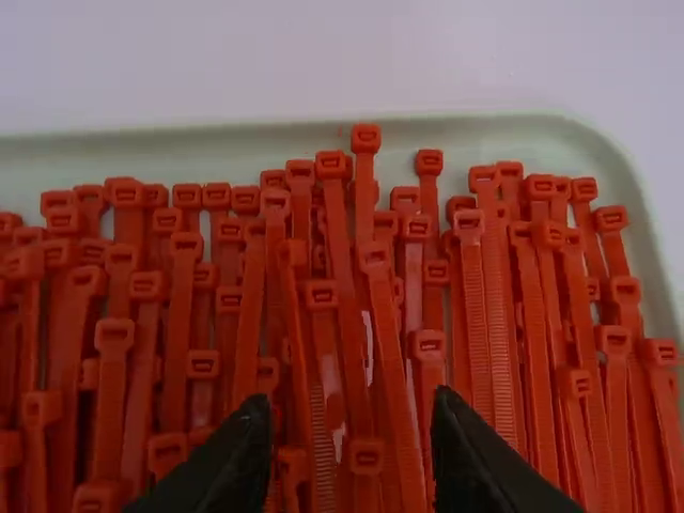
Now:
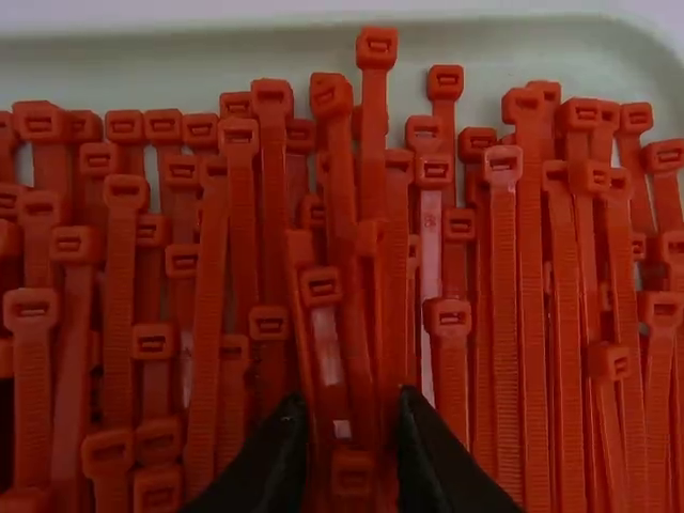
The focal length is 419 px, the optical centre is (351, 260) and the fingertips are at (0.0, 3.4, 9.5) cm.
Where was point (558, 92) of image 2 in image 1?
[520, 170]
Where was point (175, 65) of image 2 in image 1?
[227, 150]
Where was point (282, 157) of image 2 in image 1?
[308, 218]
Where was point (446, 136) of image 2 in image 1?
[428, 202]
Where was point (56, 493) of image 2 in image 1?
[124, 484]
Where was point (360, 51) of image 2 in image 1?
[354, 140]
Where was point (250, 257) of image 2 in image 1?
[282, 296]
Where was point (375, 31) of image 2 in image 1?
[364, 126]
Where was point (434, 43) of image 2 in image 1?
[420, 133]
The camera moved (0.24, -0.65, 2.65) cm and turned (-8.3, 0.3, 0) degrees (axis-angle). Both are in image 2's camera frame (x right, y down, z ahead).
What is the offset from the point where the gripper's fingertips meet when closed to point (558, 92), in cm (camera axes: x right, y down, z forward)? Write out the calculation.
In image 1: (520, 170)
Lens distortion: small
With the camera's turn undone = (520, 170) rotated by (8.3, -0.3, 0) degrees = (525, 104)
Shift in x = 525 − 558 = -33 px
Pixels from centre = 525 − 351 = 174 px
Depth = (focal length × move right − pixels from centre × move ahead) / shift = (419 × 0.24 − 174 × 2.65) / (-33) = (100.56 − 461.1) / (-33) = -360.54 / (-33) = 10.9 cm
Right of the camera = (x − centre x) × depth / focal length = (558 − 351) × 10.9 / 419 = 5.4 cm
Down from the camera = (y − centre y) × depth / focal length = (92 − 260) × 10.9 / 419 = -4.4 cm
From the fingertips = (right, down, depth) − fingertips = (5.4, -4.4, 10.9) − (0.0, 3.4, 9.5) = (5.4, -7.8, 1.4) cm
Between the fingers? no
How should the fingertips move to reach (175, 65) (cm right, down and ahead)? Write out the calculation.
In image 1: (227, 150)
Lens distortion: small
With the camera's turn undone = (227, 150) rotated by (8.3, -0.3, 0) degrees = (218, 82)
Shift in x = 218 − 175 = 43 px
Pixels from centre = 218 − 351 = -133 px
Depth = (focal length × move right − pixels from centre × move ahead) / shift = (419 × 0.24 − (-133) × 2.65) / 43 = (100.56 − (-352.45)) / 43 = 453.01 / 43 = 10.5 cm
Right of the camera = (x − centre x) × depth / focal length = (175 − 351) × 10.5 / 419 = -4.4 cm
Down from the camera = (y − centre y) × depth / focal length = (65 − 260) × 10.5 / 419 = -4.9 cm
From the fingertips = (right, down, depth) − fingertips = (-4.4, -4.9, 10.5) − (0.0, 3.4, 9.5) = (-4.4, -8.3, 1.0) cm
Between the fingers? no
